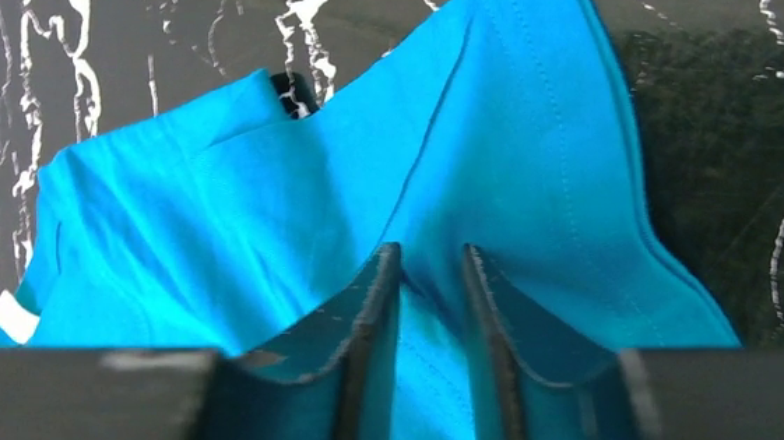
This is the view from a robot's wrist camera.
Report the distance the cloth at pixel x=199, y=225 lies ahead of the fingertips along the gripper's heading. Answer in millimeters. Digits only.
36
What is the projected distance from the fingertips to the small white tag at pixel x=16, y=320 along the approach direction in millimeters? Digits only.
46
hmm, the cloth at pixel x=199, y=225... left of my hand or right?
left
What's the lateral misalignment of the small white tag at pixel x=16, y=320 relative to the jaws in millimeters? Digits only. Positive means left.
+214
